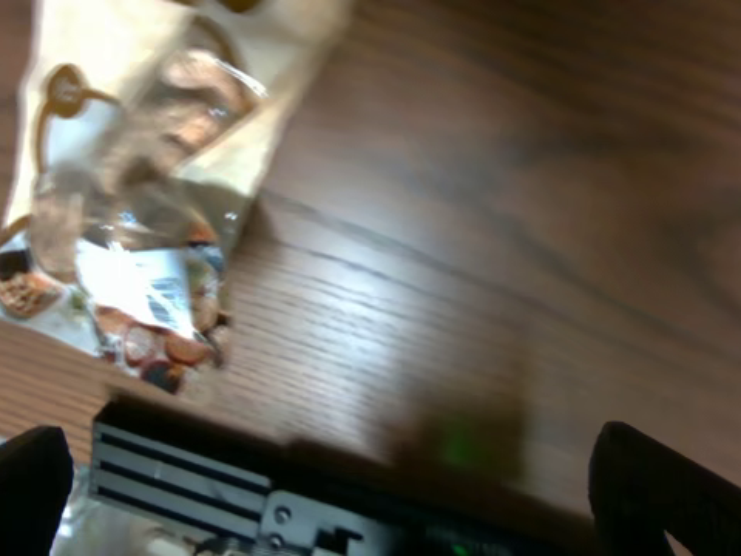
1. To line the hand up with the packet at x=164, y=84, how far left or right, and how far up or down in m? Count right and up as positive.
[-0.051, +0.056]
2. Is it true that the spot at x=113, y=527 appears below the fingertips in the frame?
yes
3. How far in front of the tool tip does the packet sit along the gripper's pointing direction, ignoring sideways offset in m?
0.123
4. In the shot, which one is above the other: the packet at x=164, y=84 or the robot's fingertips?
the packet at x=164, y=84
